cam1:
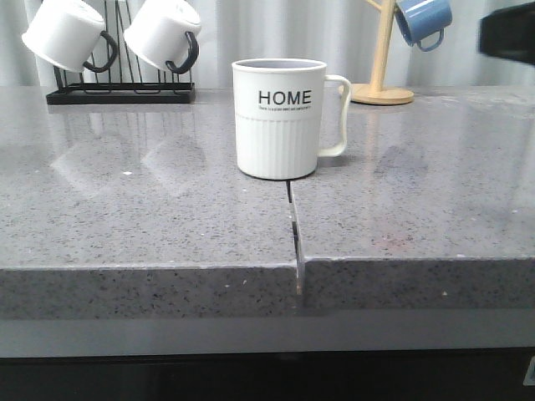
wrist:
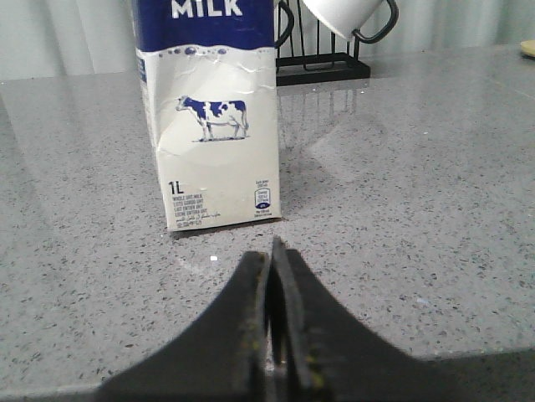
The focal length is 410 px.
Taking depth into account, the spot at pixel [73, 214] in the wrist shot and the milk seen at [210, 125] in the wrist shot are 14 cm apart.
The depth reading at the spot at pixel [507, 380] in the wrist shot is 17 cm.
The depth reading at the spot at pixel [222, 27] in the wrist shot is 22 cm.
